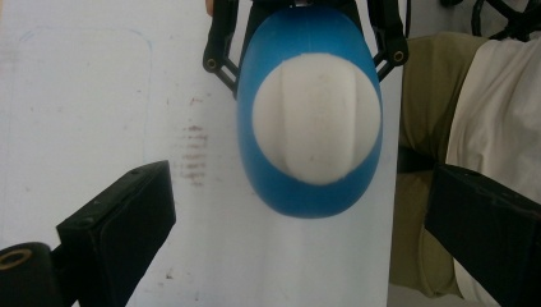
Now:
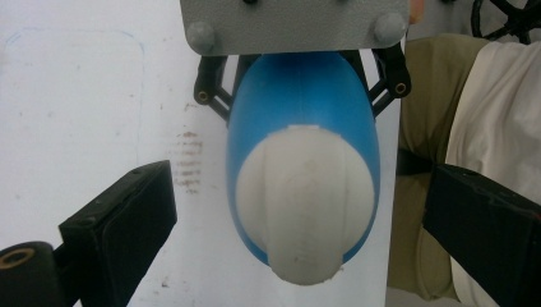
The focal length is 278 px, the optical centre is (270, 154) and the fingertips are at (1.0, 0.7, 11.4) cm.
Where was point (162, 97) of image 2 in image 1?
[169, 93]
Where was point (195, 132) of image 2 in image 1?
[200, 126]
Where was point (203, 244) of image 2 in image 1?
[207, 236]
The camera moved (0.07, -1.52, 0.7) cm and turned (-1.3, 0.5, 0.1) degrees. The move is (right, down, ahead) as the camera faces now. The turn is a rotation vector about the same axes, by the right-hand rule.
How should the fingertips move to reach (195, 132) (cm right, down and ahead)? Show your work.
Same point in image 1: (200, 126)
Lens distortion: small
With the camera's turn undone = (200, 126) rotated by (1.3, -0.5, -0.1) degrees = (197, 120)
Shift in y = 120 - 132 = -12 px
Pixels from centre = 120 - 154 = -34 px
Depth = (focal length * move down - pixels from centre * move ahead) / shift = (278 * (-1.52) - (-34) * 0.7) / (-12) = (-422.56 - (-23.8)) / (-12) = -398.76 / (-12) = 33.2 cm
Right of the camera = (x - centre x) * depth / focal length = (195 - 270) * 33.2 / 278 = -9.0 cm
Down from the camera = (y - centre y) * depth / focal length = (132 - 154) * 33.2 / 278 = -2.6 cm
Offset = (right, down, depth) - fingertips = (-9.0, -2.6, 33.2) - (1.0, 0.7, 11.4) = (-10.0, -3.3, 21.8) cm
Between the fingers? no
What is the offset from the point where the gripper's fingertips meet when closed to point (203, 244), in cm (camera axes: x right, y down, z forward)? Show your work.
Same point in image 1: (207, 236)
Lens distortion: small
With the camera's turn undone = (207, 236) rotated by (1.3, -0.5, -0.1) degrees = (205, 229)
Shift in y = 229 - 244 = -15 px
Pixels from centre = 229 - 154 = 75 px
Depth = (focal length * move down - pixels from centre * move ahead) / shift = (278 * (-1.52) - 75 * 0.7) / (-15) = (-422.56 - 52.5) / (-15) = -475.06 / (-15) = 31.7 cm
Right of the camera = (x - centre x) * depth / focal length = (203 - 270) * 31.7 / 278 = -7.6 cm
Down from the camera = (y - centre y) * depth / focal length = (244 - 154) * 31.7 / 278 = 10.3 cm
Offset = (right, down, depth) - fingertips = (-7.6, 10.3, 31.7) - (1.0, 0.7, 11.4) = (-8.6, 9.6, 20.3) cm
Between the fingers? no
